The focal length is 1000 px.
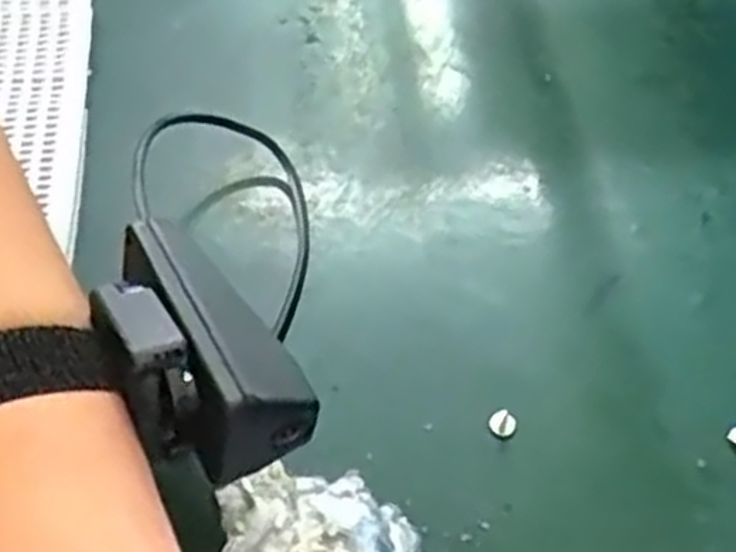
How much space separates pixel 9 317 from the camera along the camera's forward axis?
0.814 feet

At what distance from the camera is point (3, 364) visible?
0.771ft

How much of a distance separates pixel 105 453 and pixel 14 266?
6.4 centimetres

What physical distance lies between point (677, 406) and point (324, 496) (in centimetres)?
11.5

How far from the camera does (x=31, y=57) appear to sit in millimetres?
414

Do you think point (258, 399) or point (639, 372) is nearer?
point (258, 399)

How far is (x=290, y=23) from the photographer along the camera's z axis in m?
0.449

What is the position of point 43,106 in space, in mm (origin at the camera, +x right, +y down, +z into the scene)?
(-129, -67, 396)

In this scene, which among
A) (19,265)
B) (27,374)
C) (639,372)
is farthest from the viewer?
(639,372)

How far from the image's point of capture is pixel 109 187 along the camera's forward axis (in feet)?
1.232

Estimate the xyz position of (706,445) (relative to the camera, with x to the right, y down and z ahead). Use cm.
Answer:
(10.3, 5.1, 30.7)

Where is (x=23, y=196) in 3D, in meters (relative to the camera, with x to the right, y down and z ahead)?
(-0.100, -0.023, 0.291)

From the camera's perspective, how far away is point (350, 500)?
29.3 centimetres

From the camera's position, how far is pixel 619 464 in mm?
311

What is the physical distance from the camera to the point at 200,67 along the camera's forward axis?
41.0 centimetres

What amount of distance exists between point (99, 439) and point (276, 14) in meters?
0.274

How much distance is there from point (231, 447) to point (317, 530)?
0.052 metres

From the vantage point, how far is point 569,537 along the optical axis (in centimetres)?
29.5

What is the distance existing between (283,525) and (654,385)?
0.127 meters

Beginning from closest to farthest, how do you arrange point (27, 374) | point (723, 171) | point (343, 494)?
1. point (27, 374)
2. point (343, 494)
3. point (723, 171)

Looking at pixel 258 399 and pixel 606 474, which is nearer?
pixel 258 399

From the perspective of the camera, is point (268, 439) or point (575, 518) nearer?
point (268, 439)
